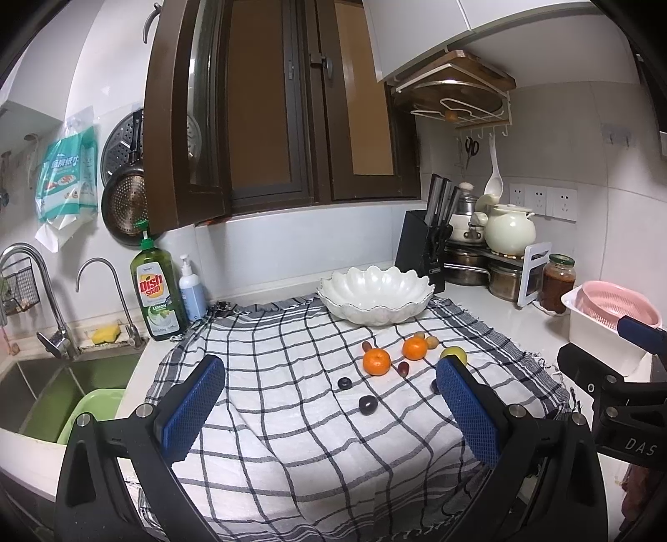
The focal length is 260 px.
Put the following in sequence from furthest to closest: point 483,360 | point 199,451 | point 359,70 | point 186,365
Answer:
1. point 359,70
2. point 186,365
3. point 483,360
4. point 199,451

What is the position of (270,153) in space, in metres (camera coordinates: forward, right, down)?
(0.753, -0.198, -0.429)

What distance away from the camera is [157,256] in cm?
50.3

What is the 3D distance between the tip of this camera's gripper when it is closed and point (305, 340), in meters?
0.411

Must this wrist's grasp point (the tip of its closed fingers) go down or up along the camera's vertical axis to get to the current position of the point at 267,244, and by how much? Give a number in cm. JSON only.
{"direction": "up", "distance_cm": 14.2}

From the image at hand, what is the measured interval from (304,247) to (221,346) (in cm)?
36.2

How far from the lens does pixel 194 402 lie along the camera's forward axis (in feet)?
0.254

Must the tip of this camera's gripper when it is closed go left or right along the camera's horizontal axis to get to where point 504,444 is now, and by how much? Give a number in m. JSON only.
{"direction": "right", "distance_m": 0.054}

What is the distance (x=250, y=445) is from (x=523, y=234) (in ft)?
2.402

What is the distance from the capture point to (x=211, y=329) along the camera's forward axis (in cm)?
58.8

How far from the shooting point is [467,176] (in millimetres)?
728

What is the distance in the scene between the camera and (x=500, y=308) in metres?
0.573

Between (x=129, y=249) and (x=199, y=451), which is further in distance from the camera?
(x=129, y=249)

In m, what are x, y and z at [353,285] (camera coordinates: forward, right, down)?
(0.726, 0.065, 0.007)

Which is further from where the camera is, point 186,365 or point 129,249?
point 129,249

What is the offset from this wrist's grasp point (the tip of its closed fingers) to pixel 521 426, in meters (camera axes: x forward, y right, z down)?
(-0.077, 0.059, 0.009)

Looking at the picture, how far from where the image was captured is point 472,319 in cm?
53.3

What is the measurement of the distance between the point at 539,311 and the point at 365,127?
0.794 meters

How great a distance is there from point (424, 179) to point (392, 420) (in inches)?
32.78

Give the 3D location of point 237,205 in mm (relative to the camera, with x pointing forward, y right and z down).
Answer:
(753, -297, -249)

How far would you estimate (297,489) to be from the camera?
8.46 inches

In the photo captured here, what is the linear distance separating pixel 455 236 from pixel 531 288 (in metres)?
0.287

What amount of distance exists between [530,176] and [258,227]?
845 mm

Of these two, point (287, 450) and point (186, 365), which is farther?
point (186, 365)

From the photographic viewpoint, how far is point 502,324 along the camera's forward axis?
50.0cm

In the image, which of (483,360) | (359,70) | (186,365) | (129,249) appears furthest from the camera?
(359,70)

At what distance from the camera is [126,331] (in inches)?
22.59
